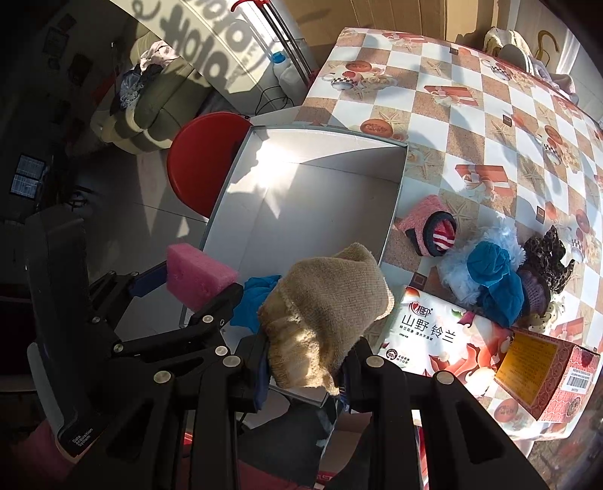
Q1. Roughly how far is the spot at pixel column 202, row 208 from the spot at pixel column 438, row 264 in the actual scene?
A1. It comes to 23.2 inches.

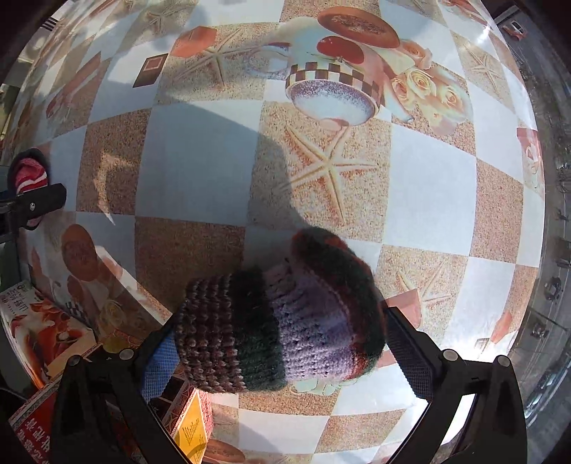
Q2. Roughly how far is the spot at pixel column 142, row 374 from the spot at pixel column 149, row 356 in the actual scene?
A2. It comes to 0.4 inches.

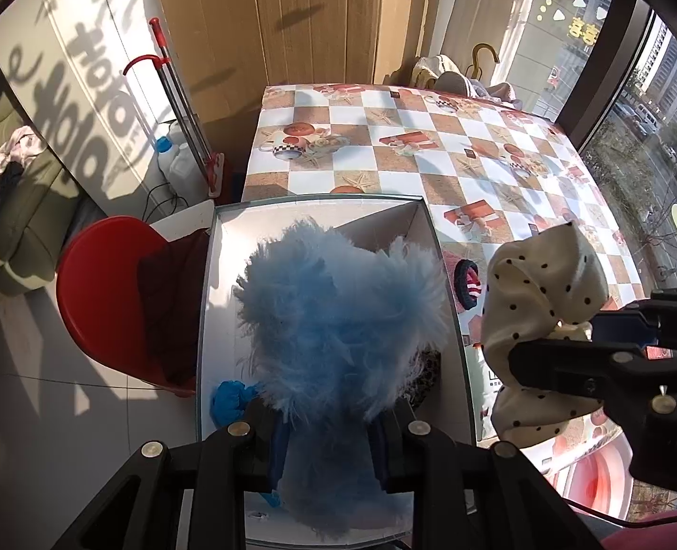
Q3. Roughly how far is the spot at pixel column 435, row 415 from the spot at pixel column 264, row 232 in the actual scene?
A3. It comes to 10.1 inches.

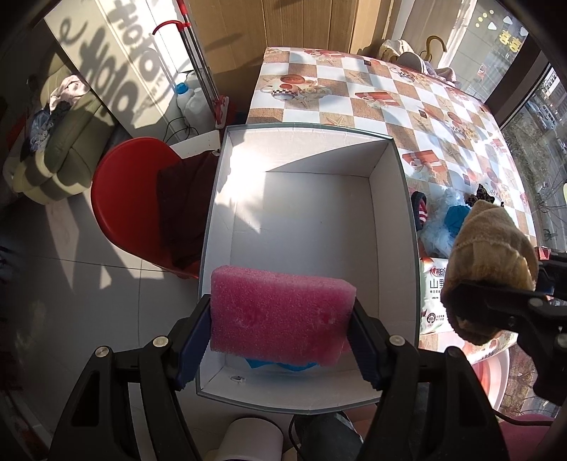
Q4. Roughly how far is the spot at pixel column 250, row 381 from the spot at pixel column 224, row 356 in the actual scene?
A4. It comes to 2.3 inches.

